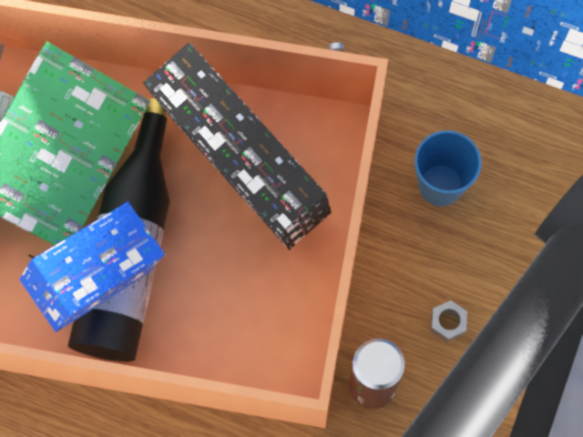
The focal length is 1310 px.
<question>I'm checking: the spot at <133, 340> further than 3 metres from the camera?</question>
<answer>no</answer>
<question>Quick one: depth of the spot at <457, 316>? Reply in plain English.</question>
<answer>Estimated at 1.49 metres.</answer>
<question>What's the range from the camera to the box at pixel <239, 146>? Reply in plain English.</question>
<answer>Roughly 1.36 metres from the viewpoint.</answer>
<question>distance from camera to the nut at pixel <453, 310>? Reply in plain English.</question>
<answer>Roughly 1.49 metres.</answer>
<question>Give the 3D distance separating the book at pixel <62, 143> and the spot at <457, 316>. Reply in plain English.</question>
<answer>Approximately 0.49 metres.</answer>
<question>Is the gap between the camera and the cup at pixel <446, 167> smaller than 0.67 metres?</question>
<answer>no</answer>
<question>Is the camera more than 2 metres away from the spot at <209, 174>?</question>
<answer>no</answer>
